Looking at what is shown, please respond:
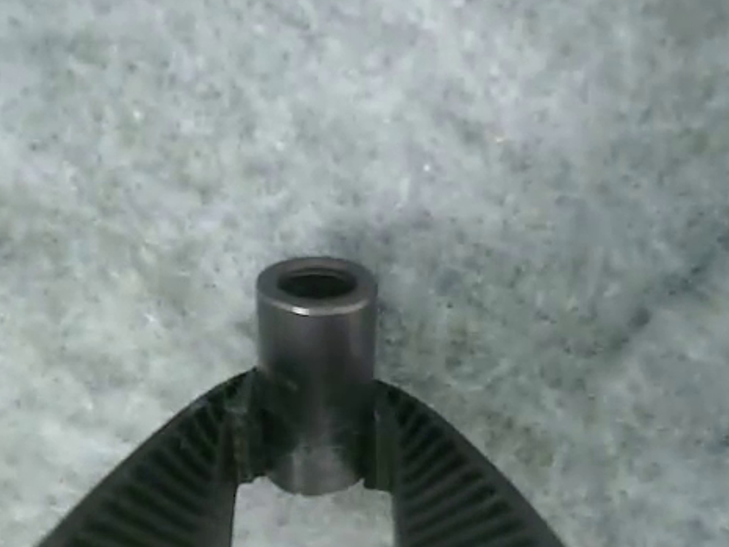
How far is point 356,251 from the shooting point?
125 millimetres

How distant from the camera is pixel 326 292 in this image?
0.115 m

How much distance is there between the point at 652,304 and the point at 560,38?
50mm

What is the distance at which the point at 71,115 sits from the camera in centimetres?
12.0

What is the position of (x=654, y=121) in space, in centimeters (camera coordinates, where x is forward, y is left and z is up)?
(12.6, -5.1, 2.7)

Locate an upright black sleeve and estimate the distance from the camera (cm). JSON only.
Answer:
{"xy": [317, 339], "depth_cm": 10.5}

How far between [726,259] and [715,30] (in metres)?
0.040

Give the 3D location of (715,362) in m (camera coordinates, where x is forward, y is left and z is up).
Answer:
(0.132, -0.065, -0.017)

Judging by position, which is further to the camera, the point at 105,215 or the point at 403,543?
the point at 105,215

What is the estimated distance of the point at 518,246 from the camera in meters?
0.127

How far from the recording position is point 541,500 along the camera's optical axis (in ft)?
0.437

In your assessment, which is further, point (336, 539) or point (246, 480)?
point (336, 539)

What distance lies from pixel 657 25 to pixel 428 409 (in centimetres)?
7.7

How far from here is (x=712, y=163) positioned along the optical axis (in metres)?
0.127

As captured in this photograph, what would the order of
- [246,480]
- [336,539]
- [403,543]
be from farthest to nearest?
[336,539] → [246,480] → [403,543]

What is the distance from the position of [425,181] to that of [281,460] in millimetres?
54

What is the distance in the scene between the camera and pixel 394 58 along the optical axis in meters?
0.122

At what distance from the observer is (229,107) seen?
12.1 centimetres
